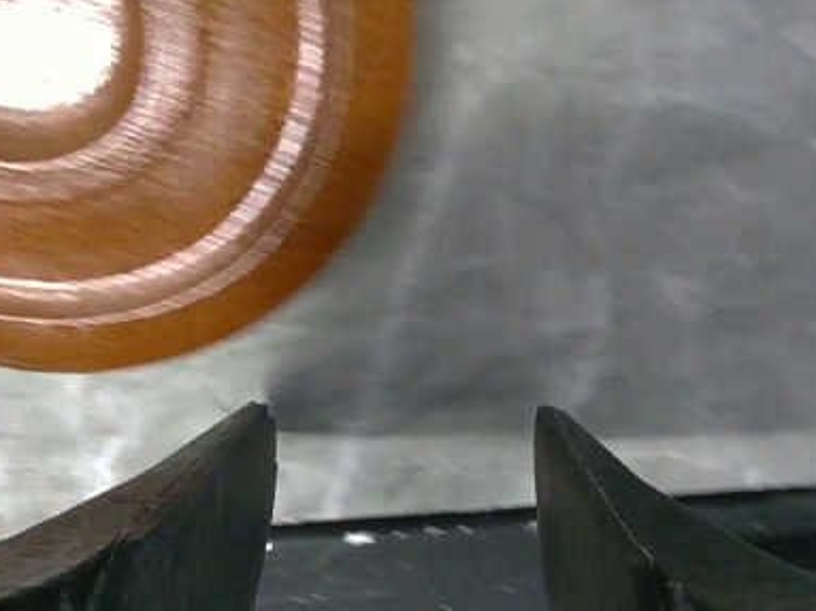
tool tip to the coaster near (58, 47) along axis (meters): 0.013
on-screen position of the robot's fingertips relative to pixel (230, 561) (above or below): above
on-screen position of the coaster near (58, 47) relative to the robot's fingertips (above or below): above
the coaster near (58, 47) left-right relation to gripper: left
